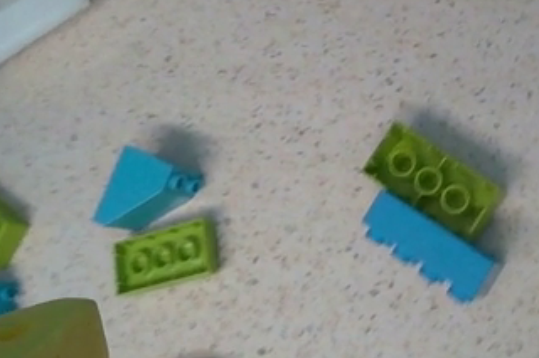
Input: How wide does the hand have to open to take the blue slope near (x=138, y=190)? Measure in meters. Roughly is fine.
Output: 0.04 m
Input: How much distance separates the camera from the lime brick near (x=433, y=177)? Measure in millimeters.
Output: 329 mm
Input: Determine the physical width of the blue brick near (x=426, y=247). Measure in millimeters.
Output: 22 mm
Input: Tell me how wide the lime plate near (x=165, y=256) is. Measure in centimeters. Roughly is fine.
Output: 3 cm
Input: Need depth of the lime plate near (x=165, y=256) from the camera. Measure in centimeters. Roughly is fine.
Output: 38 cm
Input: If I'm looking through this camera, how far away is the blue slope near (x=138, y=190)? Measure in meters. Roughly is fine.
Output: 0.37 m
